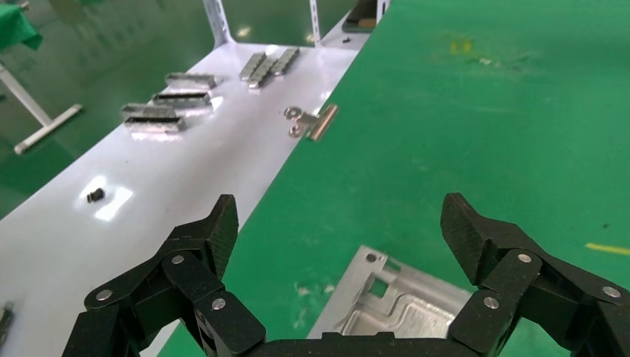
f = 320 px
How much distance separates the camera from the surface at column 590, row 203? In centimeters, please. Looks like 27.2 centimeters.
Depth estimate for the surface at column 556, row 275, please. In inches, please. Approximately 3.9 inches.
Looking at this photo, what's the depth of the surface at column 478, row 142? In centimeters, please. Depth: 33.5 centimeters.
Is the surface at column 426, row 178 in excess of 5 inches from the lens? yep
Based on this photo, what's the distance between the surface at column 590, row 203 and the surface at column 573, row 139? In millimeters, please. approx 83 millimeters
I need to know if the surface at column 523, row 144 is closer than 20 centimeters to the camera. nope
